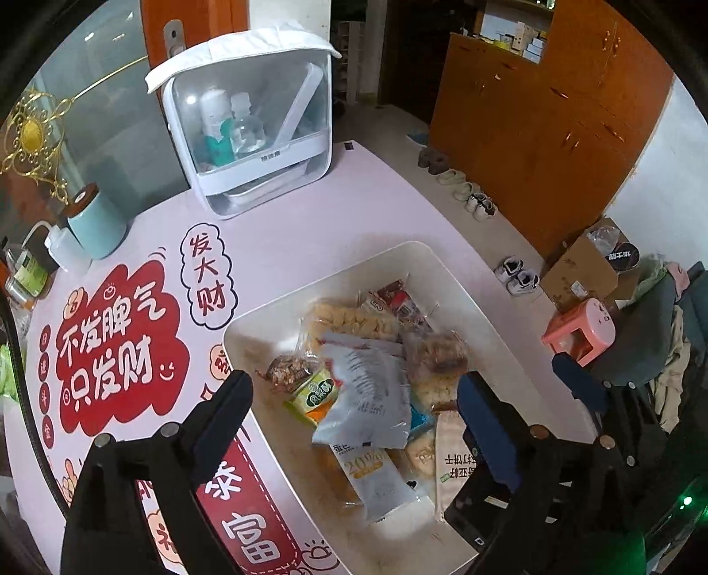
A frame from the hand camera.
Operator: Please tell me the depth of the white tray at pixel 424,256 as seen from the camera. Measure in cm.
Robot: 31.2 cm
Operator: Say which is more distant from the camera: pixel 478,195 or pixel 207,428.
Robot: pixel 478,195
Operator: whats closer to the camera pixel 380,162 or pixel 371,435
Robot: pixel 371,435
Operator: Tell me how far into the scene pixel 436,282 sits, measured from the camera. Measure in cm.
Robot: 31.2 cm
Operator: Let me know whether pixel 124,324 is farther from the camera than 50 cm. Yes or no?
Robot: no
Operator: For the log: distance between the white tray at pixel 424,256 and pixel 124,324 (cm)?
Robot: 45.9 cm
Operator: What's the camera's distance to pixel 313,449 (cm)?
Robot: 25.0 cm
